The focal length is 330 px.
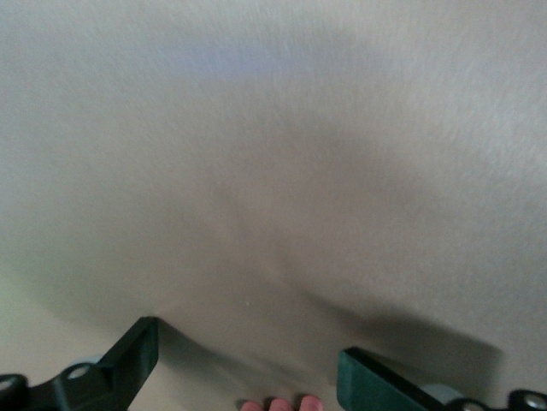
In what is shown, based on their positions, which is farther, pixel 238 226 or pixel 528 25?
pixel 238 226

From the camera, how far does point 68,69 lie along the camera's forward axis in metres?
0.120

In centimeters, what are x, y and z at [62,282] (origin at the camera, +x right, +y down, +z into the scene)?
(-9.8, 3.4, 15.0)

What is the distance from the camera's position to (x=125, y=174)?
0.125 m

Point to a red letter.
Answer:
(280,405)

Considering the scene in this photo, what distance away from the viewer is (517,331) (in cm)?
10.2

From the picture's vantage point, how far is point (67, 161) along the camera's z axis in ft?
0.430

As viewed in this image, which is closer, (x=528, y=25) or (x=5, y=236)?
(x=528, y=25)

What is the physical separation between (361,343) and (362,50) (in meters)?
0.096

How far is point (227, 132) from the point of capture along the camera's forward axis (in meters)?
0.110

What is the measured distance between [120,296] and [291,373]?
3.14 inches

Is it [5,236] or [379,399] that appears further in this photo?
[5,236]

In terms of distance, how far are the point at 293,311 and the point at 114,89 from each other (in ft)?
0.336

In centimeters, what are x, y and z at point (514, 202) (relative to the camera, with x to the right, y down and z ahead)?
(6.7, -0.2, 9.3)

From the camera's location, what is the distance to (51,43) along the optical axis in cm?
11.9

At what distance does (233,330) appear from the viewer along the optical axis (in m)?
0.131

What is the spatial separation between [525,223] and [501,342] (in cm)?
4.0

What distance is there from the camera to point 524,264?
0.317 ft
